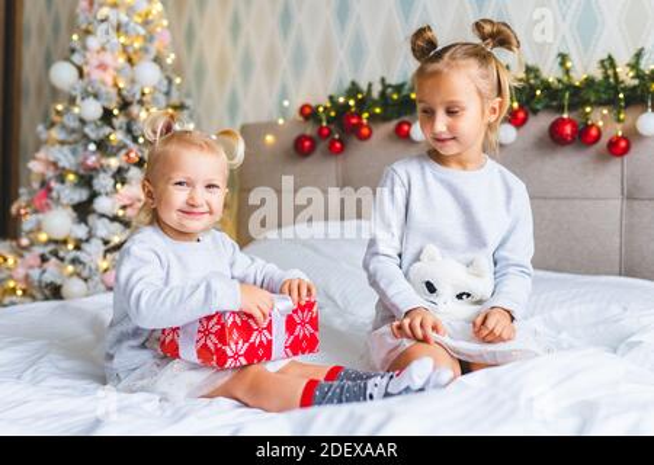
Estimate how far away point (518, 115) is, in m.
2.43
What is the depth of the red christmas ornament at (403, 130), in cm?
265.6
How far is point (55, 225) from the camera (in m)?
3.05
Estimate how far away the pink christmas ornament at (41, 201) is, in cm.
318.0
